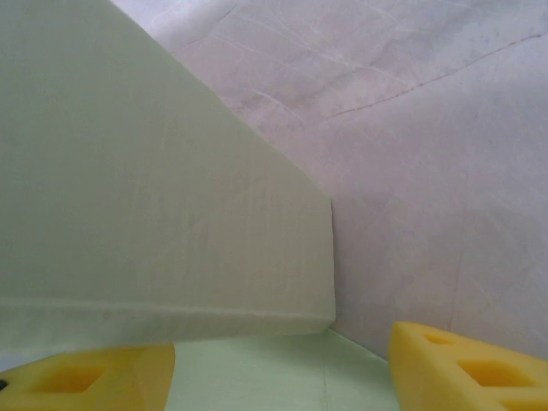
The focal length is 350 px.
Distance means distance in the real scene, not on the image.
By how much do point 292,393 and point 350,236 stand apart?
0.184 feet

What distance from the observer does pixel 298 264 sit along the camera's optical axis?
88mm

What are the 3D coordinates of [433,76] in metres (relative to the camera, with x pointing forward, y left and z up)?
(0.106, -0.049, 0.039)

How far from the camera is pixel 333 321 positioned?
11.0 cm

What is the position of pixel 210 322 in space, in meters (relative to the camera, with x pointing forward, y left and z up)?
(0.061, 0.011, -0.021)

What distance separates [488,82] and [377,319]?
7.6cm

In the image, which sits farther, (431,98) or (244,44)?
(244,44)

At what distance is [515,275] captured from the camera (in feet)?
0.296

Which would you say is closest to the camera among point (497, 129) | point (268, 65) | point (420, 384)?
point (420, 384)

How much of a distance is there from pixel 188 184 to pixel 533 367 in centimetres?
7.3

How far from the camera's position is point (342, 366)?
0.109 m

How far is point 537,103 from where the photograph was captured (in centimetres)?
9.3

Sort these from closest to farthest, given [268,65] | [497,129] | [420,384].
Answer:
1. [420,384]
2. [497,129]
3. [268,65]

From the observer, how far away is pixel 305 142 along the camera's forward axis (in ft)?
0.408

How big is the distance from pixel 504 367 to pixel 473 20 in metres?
0.094

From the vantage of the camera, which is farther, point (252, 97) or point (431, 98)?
point (252, 97)

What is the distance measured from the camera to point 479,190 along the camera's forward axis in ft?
0.317

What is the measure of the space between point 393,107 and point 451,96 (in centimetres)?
1.7

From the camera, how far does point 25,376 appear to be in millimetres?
65

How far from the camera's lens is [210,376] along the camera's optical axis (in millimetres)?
133

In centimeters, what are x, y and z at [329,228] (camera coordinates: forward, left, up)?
(11.1, -1.8, -0.7)

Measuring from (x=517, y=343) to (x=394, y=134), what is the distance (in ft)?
0.218

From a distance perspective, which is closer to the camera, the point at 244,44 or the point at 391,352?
the point at 391,352
